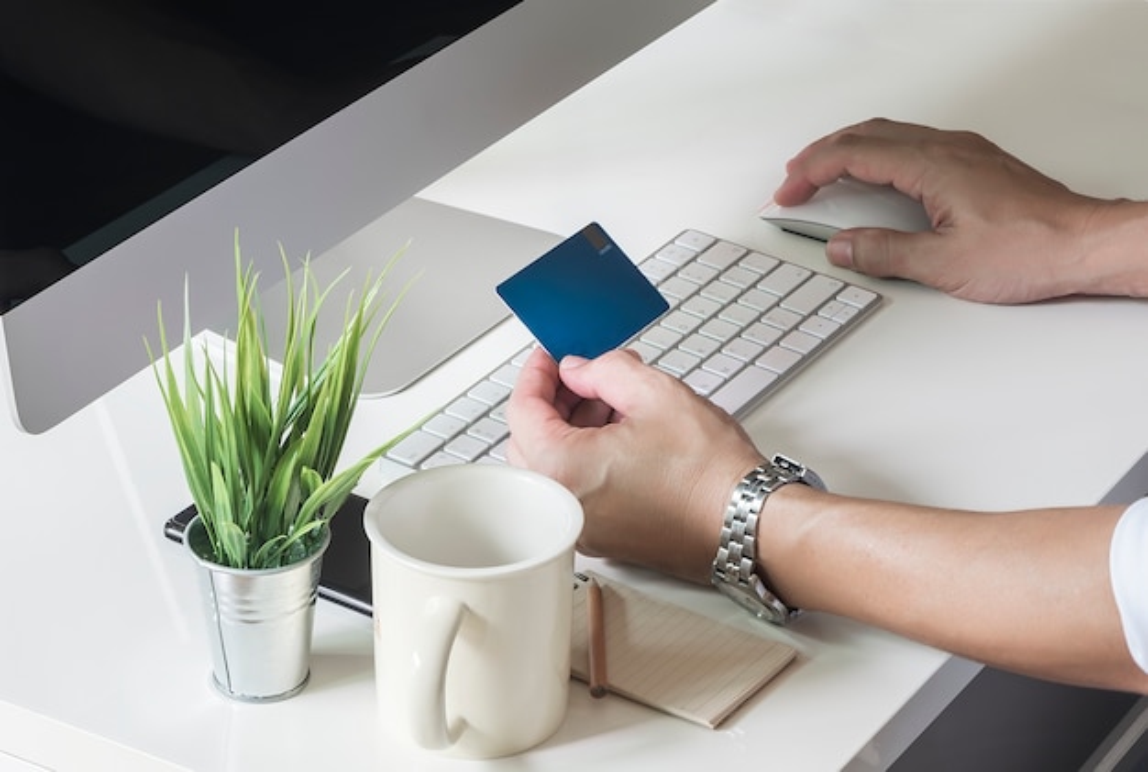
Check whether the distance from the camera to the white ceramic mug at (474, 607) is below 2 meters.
yes
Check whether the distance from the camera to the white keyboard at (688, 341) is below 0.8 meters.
no
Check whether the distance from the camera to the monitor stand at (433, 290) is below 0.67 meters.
no
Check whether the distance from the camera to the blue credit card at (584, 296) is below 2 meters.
yes
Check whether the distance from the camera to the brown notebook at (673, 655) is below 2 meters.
yes
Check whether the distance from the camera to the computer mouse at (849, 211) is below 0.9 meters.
no
